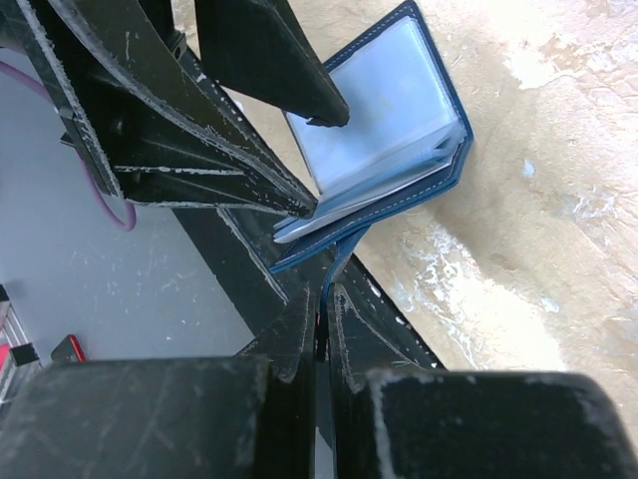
**Question:** Tell me how far into the scene the spot at pixel x=42, y=305 sits, measured from the camera. Give it in mm.
**Answer:** 520 mm.

**Question:** Tell me how far into the scene the spot at pixel x=466, y=208 sits, measured from the camera. Give it in mm.
**Answer:** 215 mm.

**Question:** Tell me how far into the scene the spot at pixel x=116, y=239 sits, measured from the camera. Give it in mm.
**Answer:** 396 mm.

**Question:** Tell me how far into the scene the spot at pixel x=549, y=149 sits, measured from the camera. Give it in mm.
**Answer:** 189 mm.

**Question:** Tell me how far into the scene the spot at pixel x=294, y=189 sits, measured from the camera. Give it in mm.
**Answer:** 156 mm.

**Question:** Tell me how far into the scene the spot at pixel x=581, y=175 sits, measured from the camera. Give it in mm.
**Answer:** 183 mm.

**Question:** How far does the camera sit from the spot at pixel x=522, y=192 in mm?
**Answer:** 198 mm.

**Question:** Taking depth into account, what's the distance between the spot at pixel x=294, y=189 and the spot at pixel x=522, y=192 in mm?
**Answer:** 120 mm.

